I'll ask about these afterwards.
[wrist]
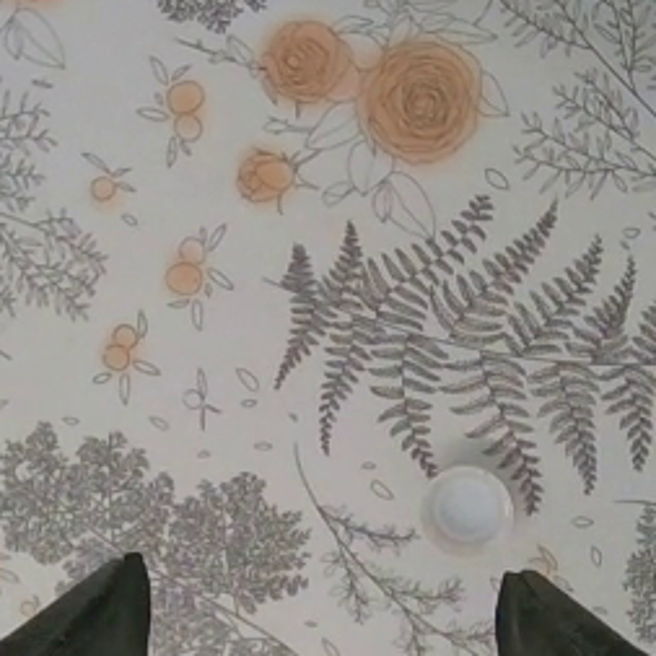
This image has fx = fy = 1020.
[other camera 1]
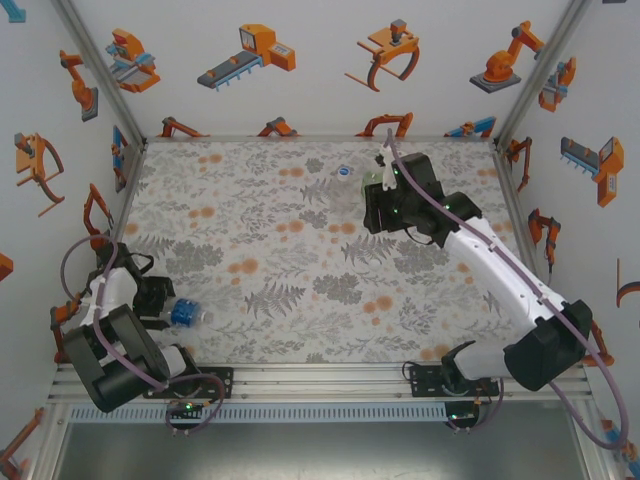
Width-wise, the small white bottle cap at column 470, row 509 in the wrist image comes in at 3.0 centimeters.
